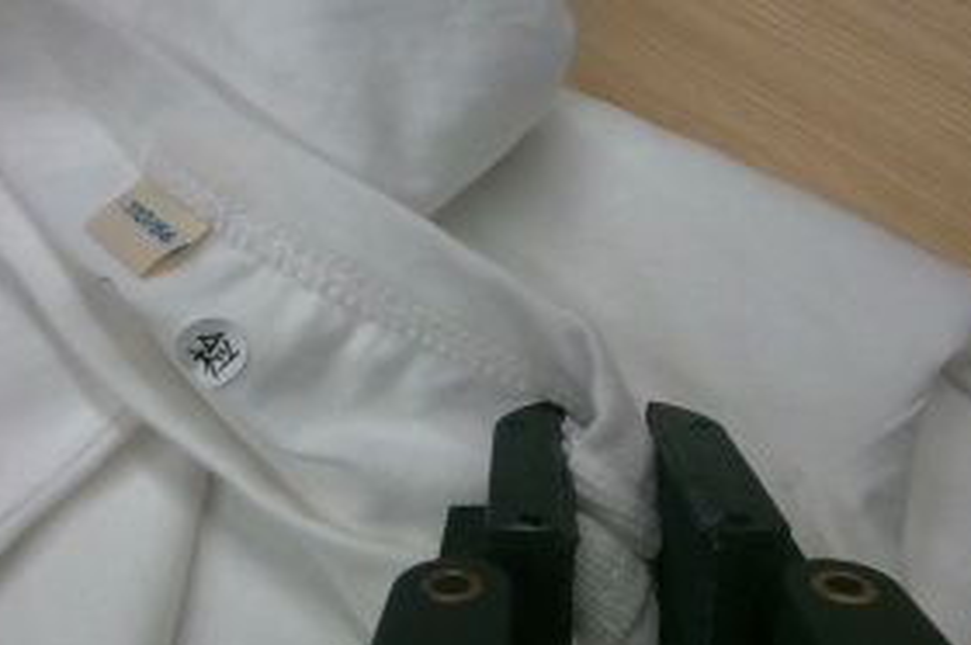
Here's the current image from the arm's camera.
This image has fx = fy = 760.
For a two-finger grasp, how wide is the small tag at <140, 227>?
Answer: 1.0 cm
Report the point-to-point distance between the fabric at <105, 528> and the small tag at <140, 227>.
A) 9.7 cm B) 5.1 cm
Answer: B
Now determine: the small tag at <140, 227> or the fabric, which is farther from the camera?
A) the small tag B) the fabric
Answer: B
